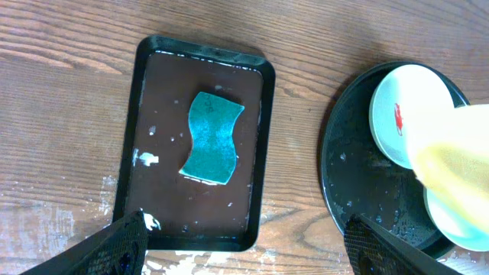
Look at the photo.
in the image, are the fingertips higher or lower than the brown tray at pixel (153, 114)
In the image, the fingertips appear lower than the brown tray at pixel (153, 114).
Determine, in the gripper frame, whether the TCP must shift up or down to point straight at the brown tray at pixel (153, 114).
You'd move down.
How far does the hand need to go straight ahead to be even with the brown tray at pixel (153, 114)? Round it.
Close to 25 cm.
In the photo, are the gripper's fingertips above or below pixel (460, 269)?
The gripper's fingertips appear above pixel (460, 269) in the photo.
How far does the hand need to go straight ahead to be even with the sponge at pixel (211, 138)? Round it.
Close to 24 cm.
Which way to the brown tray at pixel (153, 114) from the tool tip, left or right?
My answer: left.
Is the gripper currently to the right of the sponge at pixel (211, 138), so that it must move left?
yes
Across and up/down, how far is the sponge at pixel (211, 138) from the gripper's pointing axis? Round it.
Move the gripper 5 cm left and 8 cm down.
